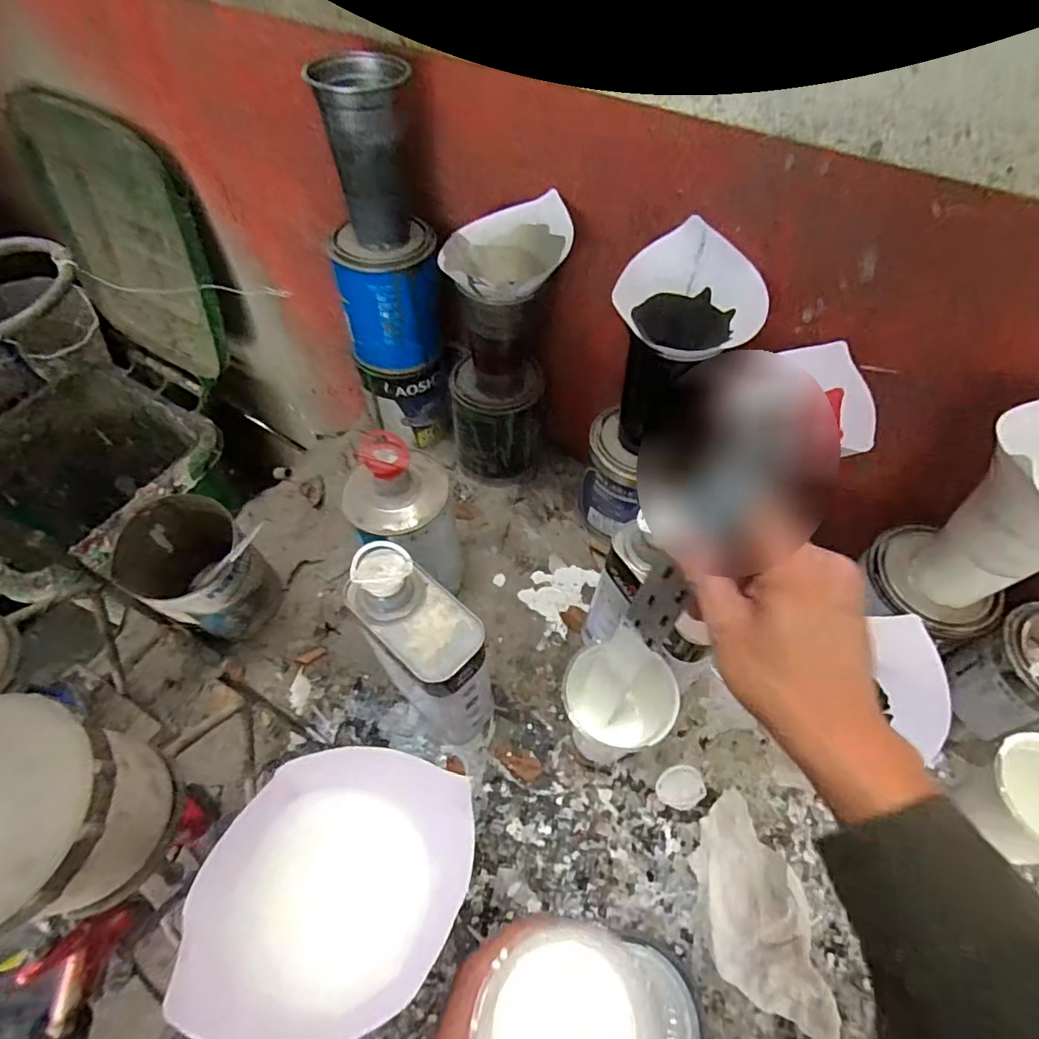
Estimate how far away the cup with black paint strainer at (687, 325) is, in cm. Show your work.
Opposite edges: (618, 432), (767, 286)
True span: about 18.8 cm
Span in pixels = sqrt((767 - 618)^2 + (432 - 286)^2) = 209 px
Focal length: about 570 px
Depth = focal length * true span / span in pixels = 570 * 18.8 / 209 = 51.3 cm
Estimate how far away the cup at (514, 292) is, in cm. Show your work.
Opposite edges: (507, 207), (506, 395)
True span: about 18.4 cm
Span in pixels = sqrt((507 - 506)^2 + (395 - 207)^2) = 188 px
Depth = focal length * true span / span in pixels = 570 * 18.4 / 188 = 55.8 cm
